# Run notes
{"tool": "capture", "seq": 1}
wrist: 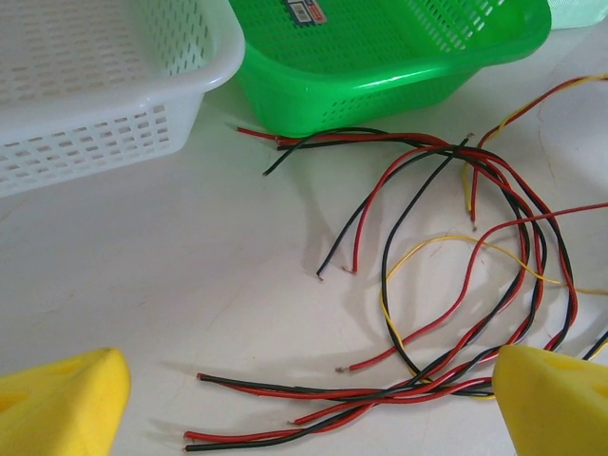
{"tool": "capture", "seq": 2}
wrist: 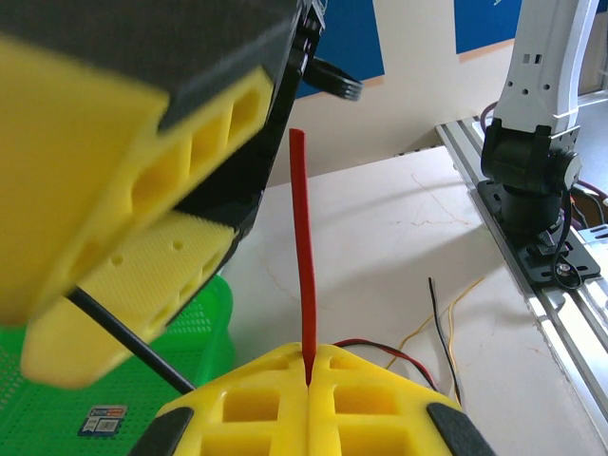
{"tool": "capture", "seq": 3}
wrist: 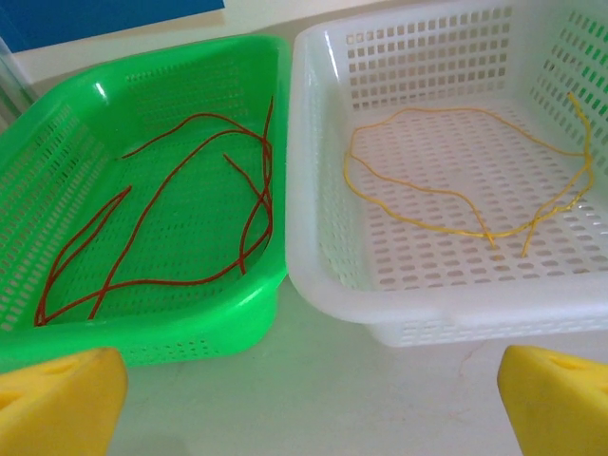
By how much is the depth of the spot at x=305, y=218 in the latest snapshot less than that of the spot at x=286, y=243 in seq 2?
40.4 centimeters
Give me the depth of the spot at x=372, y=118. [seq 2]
roughly 71.9 centimeters
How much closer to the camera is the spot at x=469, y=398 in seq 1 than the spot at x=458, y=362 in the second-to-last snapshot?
12.1 centimeters
